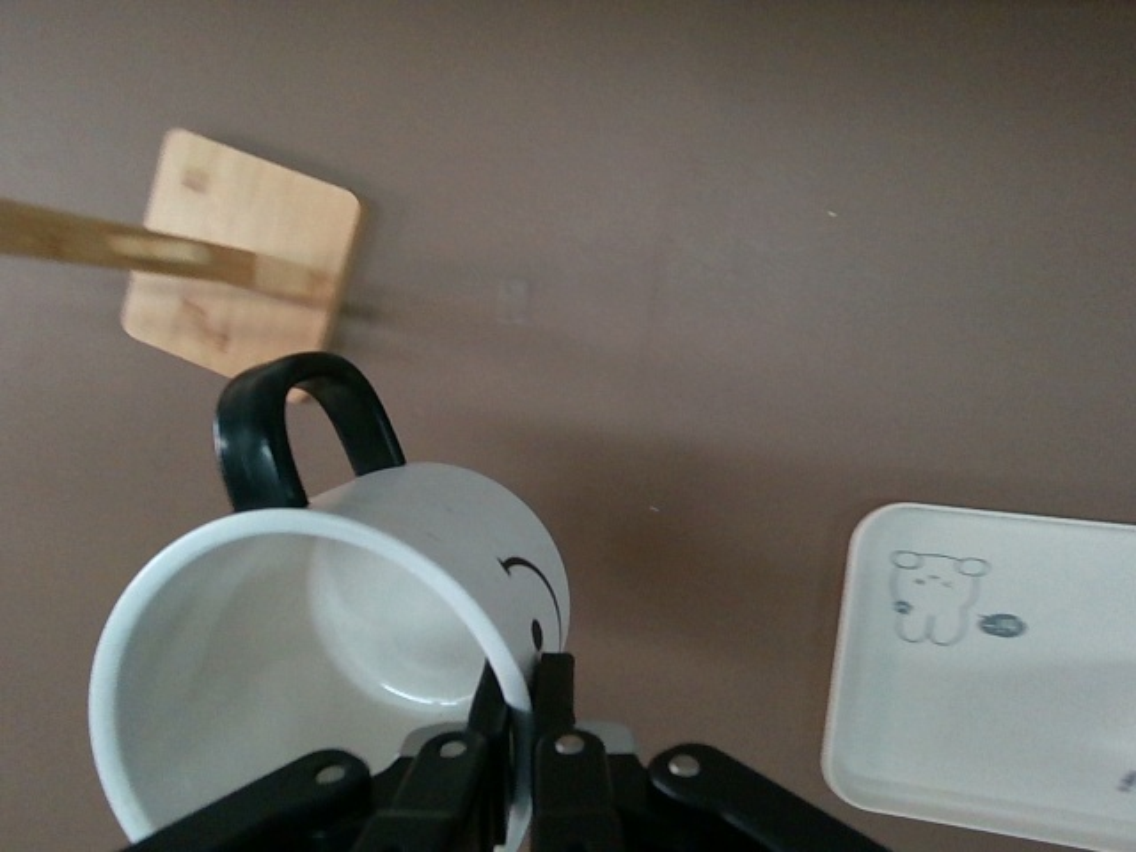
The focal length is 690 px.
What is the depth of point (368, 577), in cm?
21.0
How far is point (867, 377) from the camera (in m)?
0.44
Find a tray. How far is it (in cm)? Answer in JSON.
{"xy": [984, 693], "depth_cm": 45.4}
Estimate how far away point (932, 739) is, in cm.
46.2
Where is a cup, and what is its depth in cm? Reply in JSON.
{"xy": [341, 620], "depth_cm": 21.0}
